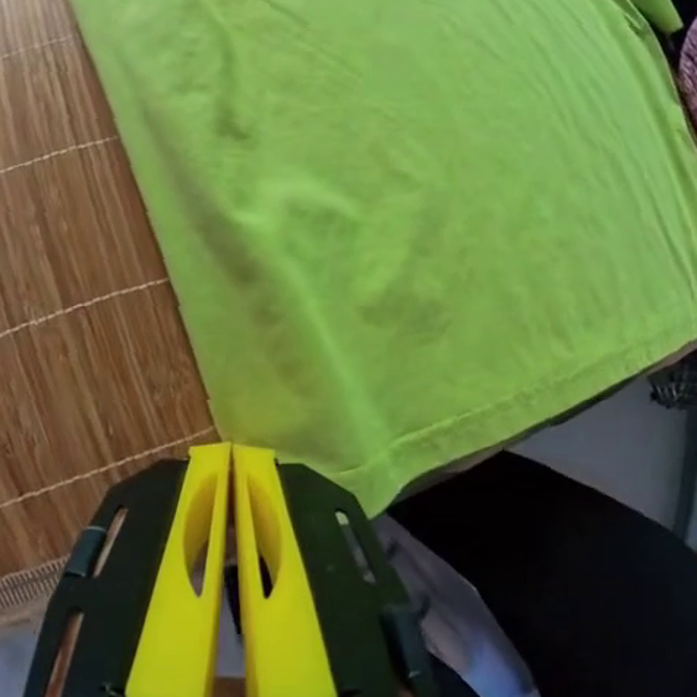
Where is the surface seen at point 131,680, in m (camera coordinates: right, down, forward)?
(-0.032, 0.052, 0.044)

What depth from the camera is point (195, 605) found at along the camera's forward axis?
6.1 centimetres

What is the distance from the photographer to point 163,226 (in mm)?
149

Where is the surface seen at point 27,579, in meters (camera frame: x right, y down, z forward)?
(-0.128, 0.089, 0.113)

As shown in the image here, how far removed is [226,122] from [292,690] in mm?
189

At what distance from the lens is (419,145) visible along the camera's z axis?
0.658 ft

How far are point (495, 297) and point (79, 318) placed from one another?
19.1 cm

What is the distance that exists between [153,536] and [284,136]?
0.164m

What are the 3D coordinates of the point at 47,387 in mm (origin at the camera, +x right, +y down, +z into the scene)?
(-111, 9, 126)

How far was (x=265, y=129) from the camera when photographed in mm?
166

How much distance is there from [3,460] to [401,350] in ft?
0.564

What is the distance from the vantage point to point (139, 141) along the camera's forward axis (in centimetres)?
14.5

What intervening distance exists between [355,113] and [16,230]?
0.507 feet

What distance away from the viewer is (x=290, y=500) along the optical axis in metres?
0.094

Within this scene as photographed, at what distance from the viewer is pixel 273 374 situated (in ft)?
0.521

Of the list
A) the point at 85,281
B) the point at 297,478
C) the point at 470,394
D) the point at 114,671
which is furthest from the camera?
the point at 470,394

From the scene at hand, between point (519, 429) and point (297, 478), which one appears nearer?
point (297, 478)

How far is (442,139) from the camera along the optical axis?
208 mm

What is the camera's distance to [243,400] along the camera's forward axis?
157 millimetres

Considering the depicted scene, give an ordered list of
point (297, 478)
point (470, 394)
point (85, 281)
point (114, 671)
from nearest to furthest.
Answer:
point (114, 671) < point (297, 478) < point (85, 281) < point (470, 394)

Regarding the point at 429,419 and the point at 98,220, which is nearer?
the point at 98,220

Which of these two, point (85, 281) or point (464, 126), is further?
point (464, 126)
